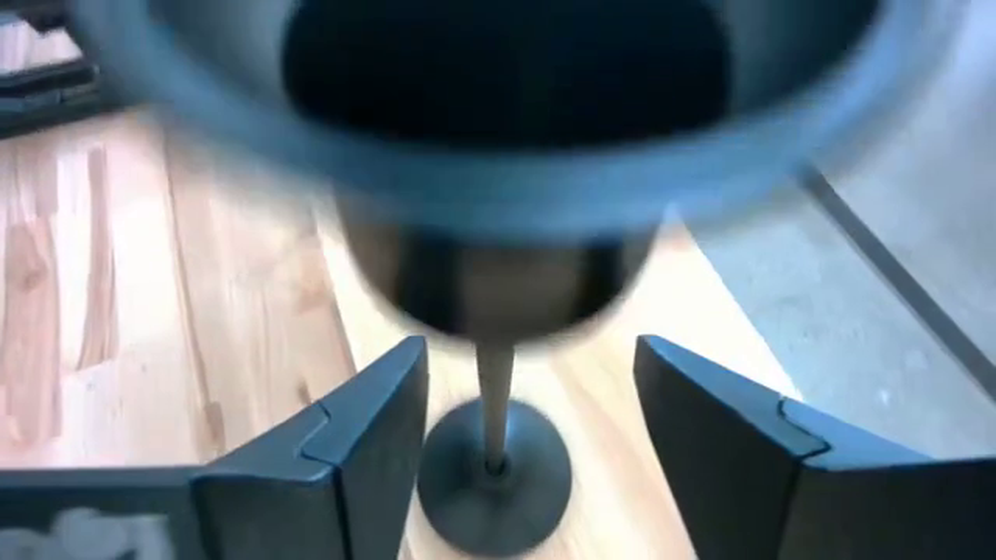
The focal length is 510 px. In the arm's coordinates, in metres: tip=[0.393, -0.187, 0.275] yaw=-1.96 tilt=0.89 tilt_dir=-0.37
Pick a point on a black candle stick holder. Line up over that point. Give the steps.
Black candle stick holder: pixel (497, 465)
Where the gripper would land: (526, 466)
Offset right in the image: about -0.012 m
Offset up in the image: about -0.002 m
Image right, in the arm's axes = (cos(yaw), sin(yaw)) = (cos(-1.96), sin(-1.96)) = (-0.379, -0.925)
Image up, in the arm's axes = (-sin(yaw), cos(yaw)) = (0.925, -0.379)
Move = offset right * image right + offset up * image up = -0.012 * (-0.379, -0.925) + (-0.002) * (0.925, -0.379) = (0.003, 0.012) m
Goal = tip + move = (0.393, -0.187) + (0.003, 0.012) = (0.396, -0.175) m
Distance to move = sqrt(0.003^2 + 0.012^2) = 0.012 m
Already lined up (within 0.02 m)? 0.012 < 0.02, so yes
